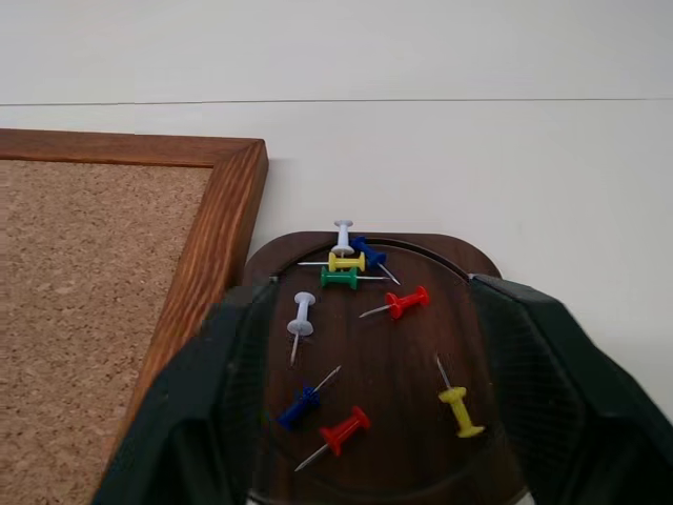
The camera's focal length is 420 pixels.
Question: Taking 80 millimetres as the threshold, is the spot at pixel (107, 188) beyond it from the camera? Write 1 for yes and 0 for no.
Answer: 1

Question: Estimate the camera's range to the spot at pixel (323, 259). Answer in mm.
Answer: 154

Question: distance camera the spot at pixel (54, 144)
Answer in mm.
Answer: 183

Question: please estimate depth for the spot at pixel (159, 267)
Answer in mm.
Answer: 145

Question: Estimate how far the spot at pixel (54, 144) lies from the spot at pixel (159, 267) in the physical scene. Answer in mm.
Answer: 91

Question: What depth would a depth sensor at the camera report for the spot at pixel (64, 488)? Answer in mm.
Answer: 104

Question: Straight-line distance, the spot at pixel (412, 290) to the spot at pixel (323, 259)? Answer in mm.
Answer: 35

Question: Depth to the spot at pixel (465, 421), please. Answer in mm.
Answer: 119

